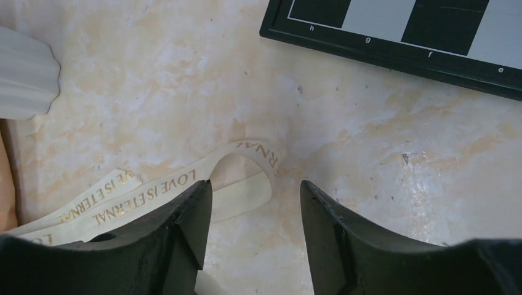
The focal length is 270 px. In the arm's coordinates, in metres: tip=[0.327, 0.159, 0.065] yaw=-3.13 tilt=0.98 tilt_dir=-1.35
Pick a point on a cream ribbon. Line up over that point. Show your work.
Cream ribbon: pixel (118, 200)
Where the gripper would land: (274, 182)
Gap right in the picture ≈ -0.143 m
Gap up in the picture ≈ -0.018 m
Picture right, in the arm's axes = (cos(yaw), sin(yaw)) = (cos(-3.13), sin(-3.13)) = (-1.000, -0.012)
Picture up, in the arm's axes = (-sin(yaw), cos(yaw)) = (0.012, -1.000)
Move = gap right × picture right + gap up × picture up = -0.143 × (-1.000, -0.012) + (-0.018) × (0.012, -1.000) = (0.143, 0.020) m
Target = tip + move = (0.327, 0.159) + (0.143, 0.020) = (0.470, 0.179) m
Distance to move = √(0.143² + 0.020²) = 0.144 m
Lined up before moving (within 0.02 m)? 0.144 ≥ 0.02, so no
